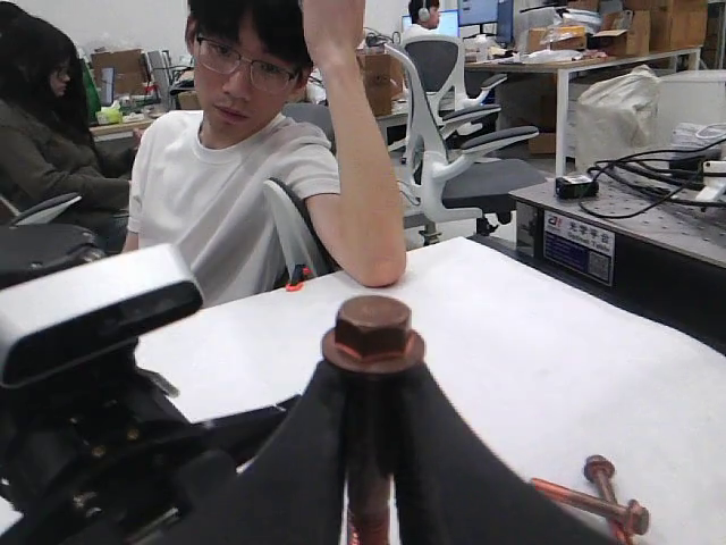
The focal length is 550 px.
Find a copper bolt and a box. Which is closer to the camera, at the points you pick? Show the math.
Copper bolt: at (633, 517), depth ≈ 31.7 cm
Box: at (618, 42), depth ≈ 321.9 cm
Compare the depths: 31.7 < 321.9
Closer: copper bolt
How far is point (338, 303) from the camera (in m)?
0.64
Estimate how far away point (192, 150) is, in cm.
77.7
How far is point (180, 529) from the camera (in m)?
0.06
